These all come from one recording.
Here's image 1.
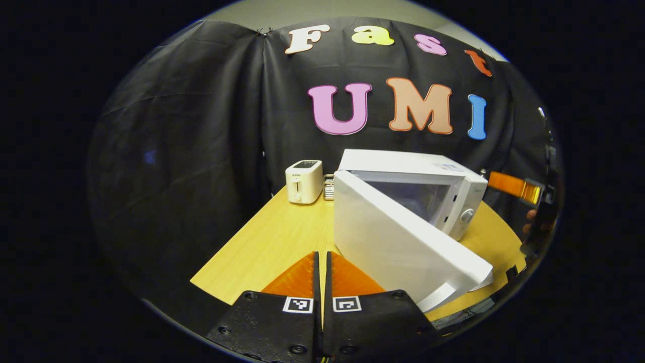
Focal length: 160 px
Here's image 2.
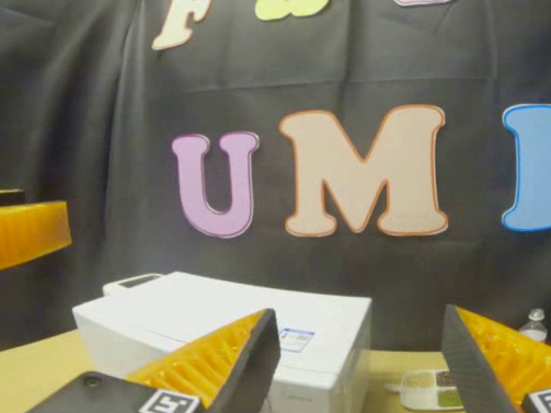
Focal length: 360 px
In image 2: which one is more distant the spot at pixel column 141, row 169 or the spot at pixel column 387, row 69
the spot at pixel column 141, row 169
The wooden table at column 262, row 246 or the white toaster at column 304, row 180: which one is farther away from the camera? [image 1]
the white toaster
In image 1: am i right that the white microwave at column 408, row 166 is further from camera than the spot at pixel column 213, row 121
no
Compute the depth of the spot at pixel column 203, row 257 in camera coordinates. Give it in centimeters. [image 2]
95.1 cm
